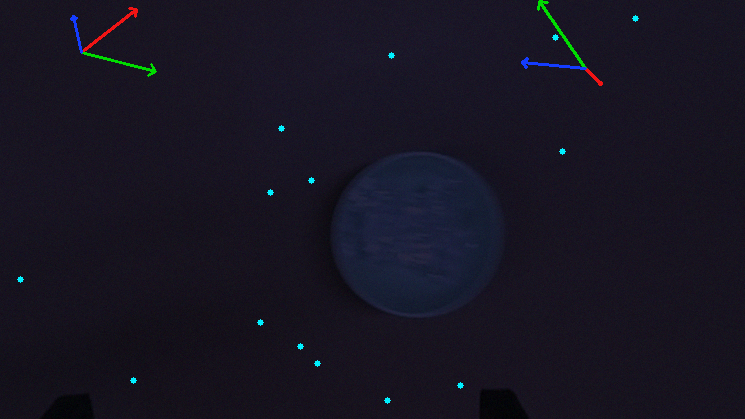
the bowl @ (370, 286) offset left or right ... 4.7 centimeters right
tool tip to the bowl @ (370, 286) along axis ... 37.2 centimeters
